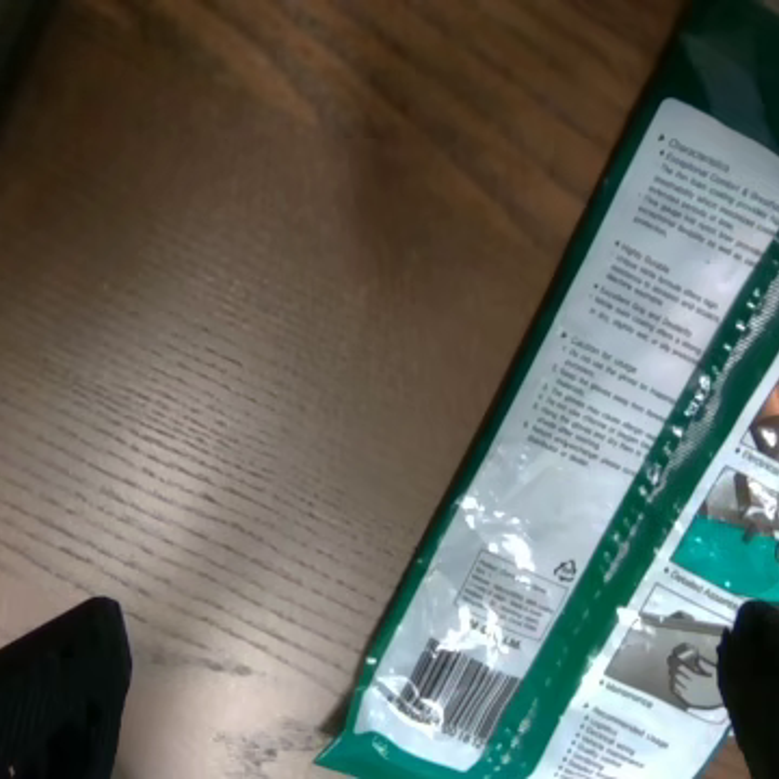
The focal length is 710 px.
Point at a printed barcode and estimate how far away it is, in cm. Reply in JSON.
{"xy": [455, 695], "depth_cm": 25.1}
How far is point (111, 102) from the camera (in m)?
0.210
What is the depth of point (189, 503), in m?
0.241
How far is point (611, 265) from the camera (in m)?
0.226
